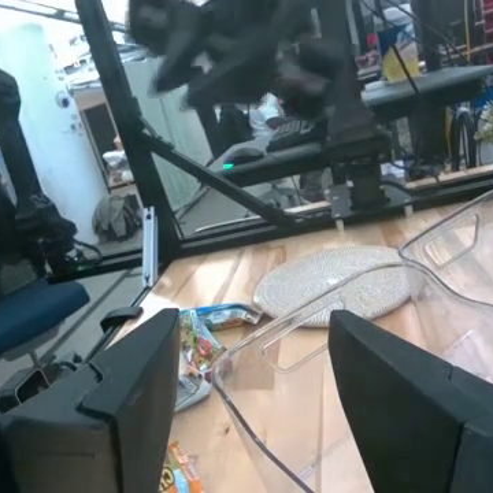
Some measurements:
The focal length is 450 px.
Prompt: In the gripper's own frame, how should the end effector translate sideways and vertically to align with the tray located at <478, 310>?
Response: Right: 157 mm; down: 79 mm.

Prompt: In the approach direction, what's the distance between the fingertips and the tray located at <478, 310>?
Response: 154 mm.

